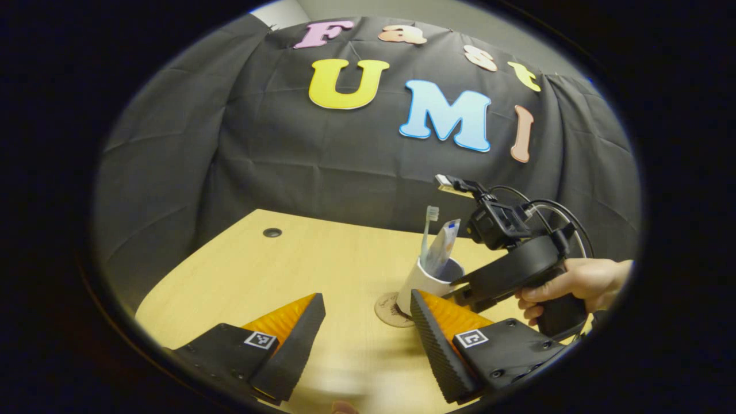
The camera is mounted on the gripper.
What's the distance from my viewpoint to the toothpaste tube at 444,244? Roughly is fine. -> about 0.24 metres
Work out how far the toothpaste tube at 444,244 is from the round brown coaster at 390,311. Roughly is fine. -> about 0.18 metres
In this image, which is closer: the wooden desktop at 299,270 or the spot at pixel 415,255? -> the wooden desktop at 299,270
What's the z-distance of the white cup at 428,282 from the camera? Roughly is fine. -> about 0.23 metres
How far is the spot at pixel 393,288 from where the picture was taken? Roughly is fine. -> about 0.37 metres
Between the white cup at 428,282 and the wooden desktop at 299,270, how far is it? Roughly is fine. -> about 0.28 metres
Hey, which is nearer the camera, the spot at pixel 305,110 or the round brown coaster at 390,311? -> the round brown coaster at 390,311
